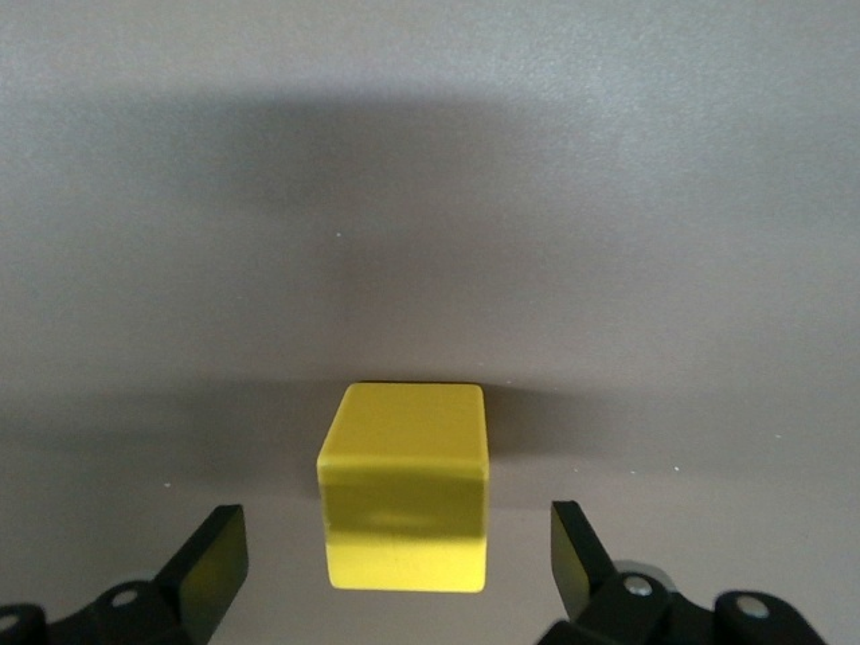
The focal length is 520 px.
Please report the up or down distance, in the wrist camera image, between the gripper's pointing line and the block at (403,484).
1.4 centimetres up
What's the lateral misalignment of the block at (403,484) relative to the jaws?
0.2 centimetres to the right
